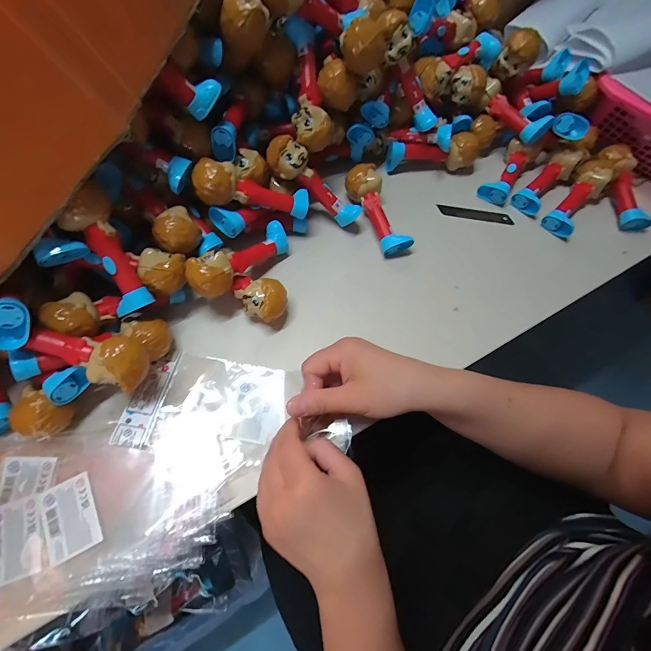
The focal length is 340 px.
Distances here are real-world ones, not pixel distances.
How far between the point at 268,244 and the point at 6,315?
0.23 meters

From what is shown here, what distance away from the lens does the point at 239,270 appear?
36.5cm

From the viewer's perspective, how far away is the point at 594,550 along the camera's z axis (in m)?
0.30

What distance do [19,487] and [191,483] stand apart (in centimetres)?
14.2

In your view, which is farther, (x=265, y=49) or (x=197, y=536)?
(x=265, y=49)

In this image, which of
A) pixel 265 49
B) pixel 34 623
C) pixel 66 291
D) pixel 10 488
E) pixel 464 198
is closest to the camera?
pixel 34 623

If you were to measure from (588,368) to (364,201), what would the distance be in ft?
4.81

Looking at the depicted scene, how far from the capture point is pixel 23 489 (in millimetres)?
287

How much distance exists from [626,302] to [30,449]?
1547 mm

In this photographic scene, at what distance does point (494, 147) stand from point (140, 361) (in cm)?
55.9

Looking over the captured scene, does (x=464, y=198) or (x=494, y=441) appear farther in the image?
(x=464, y=198)

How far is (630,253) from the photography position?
0.45 metres

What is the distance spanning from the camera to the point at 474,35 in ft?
1.44

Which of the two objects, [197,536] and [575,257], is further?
[575,257]

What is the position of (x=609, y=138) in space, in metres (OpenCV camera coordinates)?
(0.418, -0.275, 0.503)

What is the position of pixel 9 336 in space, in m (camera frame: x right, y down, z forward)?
(-0.247, 0.008, 0.263)

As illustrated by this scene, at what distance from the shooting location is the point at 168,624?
49.6cm

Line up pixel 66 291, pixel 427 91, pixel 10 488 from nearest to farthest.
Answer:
pixel 10 488 < pixel 66 291 < pixel 427 91

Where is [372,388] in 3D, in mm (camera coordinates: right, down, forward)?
(39, 53, 286)

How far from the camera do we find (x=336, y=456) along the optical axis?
0.28 m

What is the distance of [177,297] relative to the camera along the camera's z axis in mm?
365

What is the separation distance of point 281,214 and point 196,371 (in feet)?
0.67

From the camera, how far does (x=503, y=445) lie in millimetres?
318
